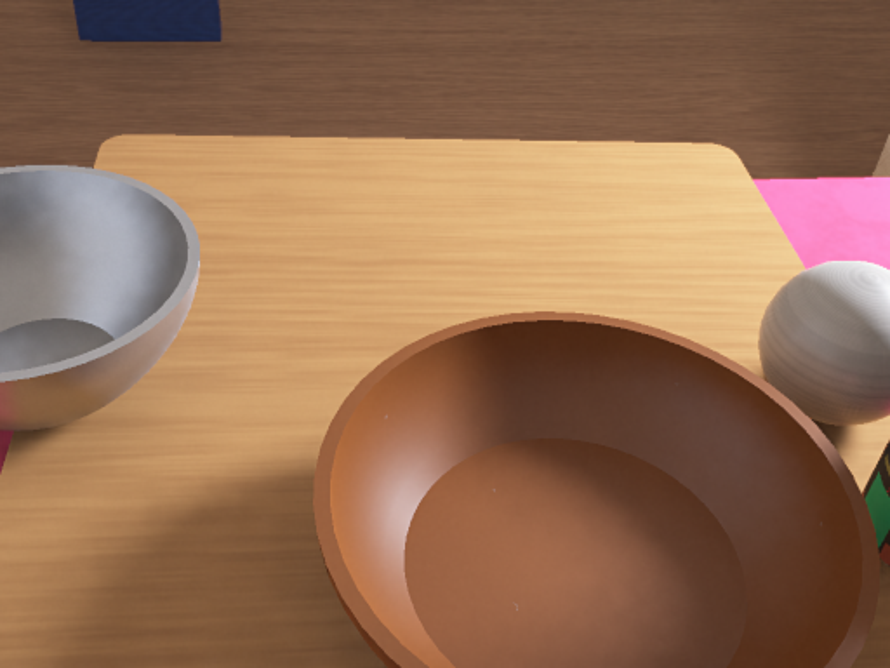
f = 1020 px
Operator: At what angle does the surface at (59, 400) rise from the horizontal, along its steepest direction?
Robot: 68°.
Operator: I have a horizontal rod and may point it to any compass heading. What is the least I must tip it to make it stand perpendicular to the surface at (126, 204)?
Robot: 14°.
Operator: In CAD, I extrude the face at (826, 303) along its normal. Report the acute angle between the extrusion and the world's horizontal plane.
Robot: 53°.
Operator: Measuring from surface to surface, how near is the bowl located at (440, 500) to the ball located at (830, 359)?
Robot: 28 mm.
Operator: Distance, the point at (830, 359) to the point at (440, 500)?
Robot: 142 mm.
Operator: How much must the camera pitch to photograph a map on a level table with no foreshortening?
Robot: 50°.
